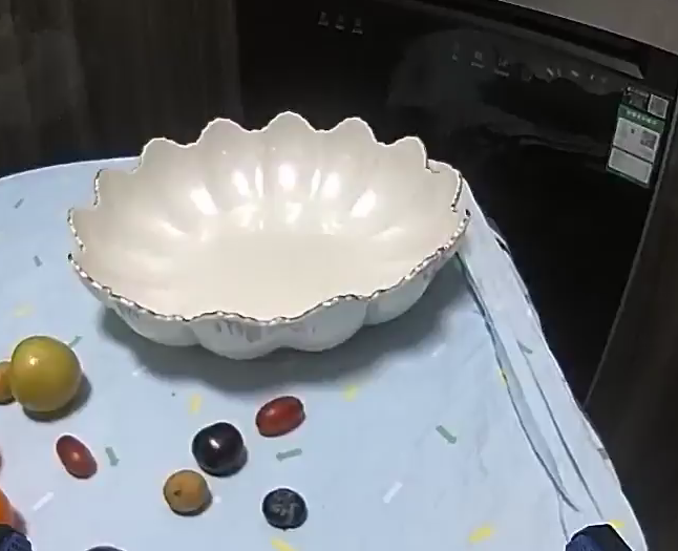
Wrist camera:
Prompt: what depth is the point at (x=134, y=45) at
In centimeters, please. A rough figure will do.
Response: 78 cm.

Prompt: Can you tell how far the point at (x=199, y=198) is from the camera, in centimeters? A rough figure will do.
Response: 54 cm.

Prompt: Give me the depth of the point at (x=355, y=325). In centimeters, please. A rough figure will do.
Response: 37 cm.

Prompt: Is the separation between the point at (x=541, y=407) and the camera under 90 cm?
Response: Yep.

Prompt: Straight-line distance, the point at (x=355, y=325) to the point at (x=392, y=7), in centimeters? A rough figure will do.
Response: 42 cm.

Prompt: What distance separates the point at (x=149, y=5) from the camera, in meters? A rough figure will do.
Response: 0.77 m.

